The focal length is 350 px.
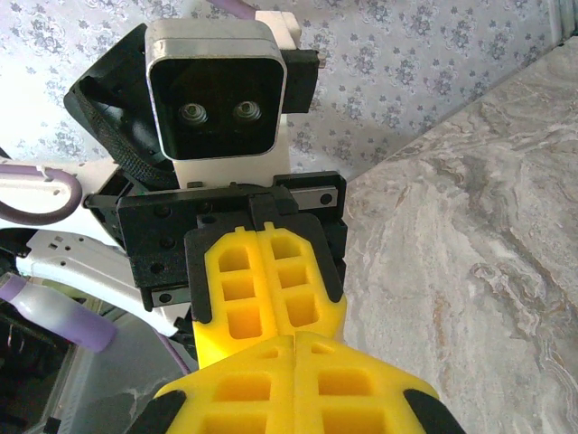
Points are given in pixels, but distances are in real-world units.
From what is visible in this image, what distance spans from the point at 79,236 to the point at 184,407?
0.425 m

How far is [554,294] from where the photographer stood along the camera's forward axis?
367 millimetres

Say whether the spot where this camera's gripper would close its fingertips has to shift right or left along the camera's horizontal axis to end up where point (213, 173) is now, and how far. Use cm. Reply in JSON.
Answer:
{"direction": "left", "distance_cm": 3.6}

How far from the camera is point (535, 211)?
440 millimetres

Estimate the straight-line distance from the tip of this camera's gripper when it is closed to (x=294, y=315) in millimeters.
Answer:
23

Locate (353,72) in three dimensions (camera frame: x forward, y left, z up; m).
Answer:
(0.649, -0.117, 0.267)

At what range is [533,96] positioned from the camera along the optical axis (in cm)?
57.2

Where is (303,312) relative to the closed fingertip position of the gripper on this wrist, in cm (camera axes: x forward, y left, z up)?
(2.4, -0.3, 0.4)

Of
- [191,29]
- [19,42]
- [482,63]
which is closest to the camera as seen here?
[191,29]

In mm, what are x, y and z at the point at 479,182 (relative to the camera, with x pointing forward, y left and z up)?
(519, -280, 52)

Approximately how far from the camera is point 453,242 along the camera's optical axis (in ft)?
1.561

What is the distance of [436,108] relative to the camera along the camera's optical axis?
0.717m

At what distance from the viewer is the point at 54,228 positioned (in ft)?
1.007

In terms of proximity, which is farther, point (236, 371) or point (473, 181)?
point (473, 181)

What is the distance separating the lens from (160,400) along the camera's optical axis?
0.061m

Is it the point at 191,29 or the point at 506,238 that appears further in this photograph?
the point at 506,238

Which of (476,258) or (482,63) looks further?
(482,63)

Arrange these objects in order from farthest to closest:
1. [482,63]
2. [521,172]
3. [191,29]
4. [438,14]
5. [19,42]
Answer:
[482,63]
[438,14]
[19,42]
[521,172]
[191,29]

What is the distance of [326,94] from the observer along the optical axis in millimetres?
663

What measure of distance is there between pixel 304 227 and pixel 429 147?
0.567m

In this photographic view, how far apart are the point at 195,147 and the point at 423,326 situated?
0.383 meters

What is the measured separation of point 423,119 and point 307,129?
0.245 metres

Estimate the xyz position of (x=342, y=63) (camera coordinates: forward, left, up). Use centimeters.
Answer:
(63.7, -9.5, 27.8)

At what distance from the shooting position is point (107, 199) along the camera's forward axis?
0.272 m

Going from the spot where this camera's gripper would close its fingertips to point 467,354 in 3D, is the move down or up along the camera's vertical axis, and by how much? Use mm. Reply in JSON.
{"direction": "down", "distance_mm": 112}

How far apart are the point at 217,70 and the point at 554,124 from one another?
580 mm

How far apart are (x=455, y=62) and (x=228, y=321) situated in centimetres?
73.5
